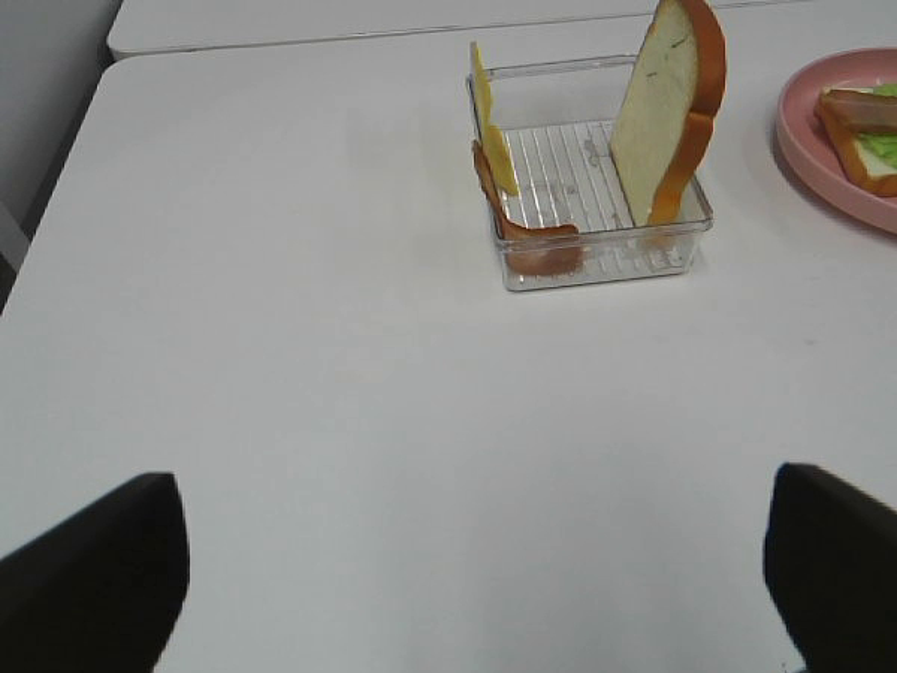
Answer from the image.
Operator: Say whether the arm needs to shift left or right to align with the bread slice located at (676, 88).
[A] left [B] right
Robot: B
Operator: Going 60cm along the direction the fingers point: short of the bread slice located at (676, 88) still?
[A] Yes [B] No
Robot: B
